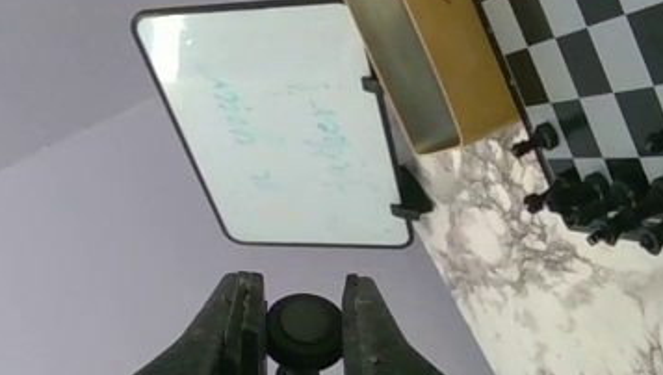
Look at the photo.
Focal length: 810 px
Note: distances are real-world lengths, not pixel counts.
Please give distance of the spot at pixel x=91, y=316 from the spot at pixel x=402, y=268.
about 35 cm
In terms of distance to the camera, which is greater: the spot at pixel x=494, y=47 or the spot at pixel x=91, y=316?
the spot at pixel x=91, y=316
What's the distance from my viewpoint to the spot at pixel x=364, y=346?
about 10 cm
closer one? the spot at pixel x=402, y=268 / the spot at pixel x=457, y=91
the spot at pixel x=457, y=91
